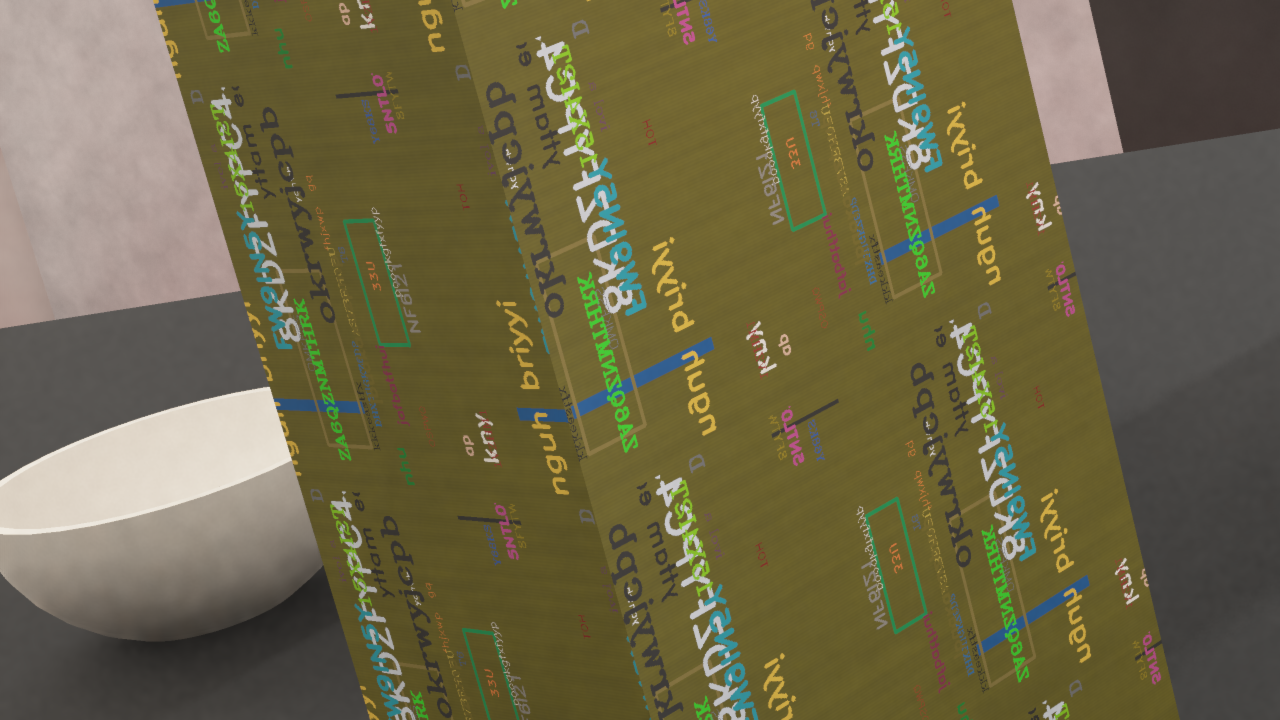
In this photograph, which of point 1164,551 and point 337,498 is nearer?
point 337,498

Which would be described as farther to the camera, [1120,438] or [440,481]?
[1120,438]

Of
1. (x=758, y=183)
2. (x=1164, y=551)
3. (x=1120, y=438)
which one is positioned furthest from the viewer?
(x=1120, y=438)

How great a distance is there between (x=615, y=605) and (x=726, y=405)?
3.1 centimetres

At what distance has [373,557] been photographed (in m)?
0.427

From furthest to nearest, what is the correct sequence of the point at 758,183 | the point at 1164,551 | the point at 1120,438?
the point at 1120,438, the point at 1164,551, the point at 758,183

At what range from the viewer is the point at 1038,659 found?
44.3 centimetres

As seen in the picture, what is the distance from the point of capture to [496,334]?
1.275 feet

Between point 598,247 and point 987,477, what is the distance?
0.078m

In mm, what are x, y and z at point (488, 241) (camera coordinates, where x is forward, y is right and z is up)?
(383, -19, 15)

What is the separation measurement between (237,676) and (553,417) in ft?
0.887

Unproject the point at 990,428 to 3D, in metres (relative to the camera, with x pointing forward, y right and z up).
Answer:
(0.436, 0.049, -0.010)

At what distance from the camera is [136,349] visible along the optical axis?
99.1cm

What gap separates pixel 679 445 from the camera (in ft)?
1.301

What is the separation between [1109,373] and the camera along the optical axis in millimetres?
686

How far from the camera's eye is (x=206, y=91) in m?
0.416

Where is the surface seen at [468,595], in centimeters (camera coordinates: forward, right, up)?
(41.4, -2.3, -3.1)

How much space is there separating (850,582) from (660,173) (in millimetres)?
64

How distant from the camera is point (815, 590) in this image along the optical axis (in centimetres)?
41.3

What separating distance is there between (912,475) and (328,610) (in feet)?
0.875

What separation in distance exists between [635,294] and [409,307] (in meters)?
0.030

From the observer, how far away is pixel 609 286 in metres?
0.388

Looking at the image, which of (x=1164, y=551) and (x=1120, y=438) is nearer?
(x=1164, y=551)
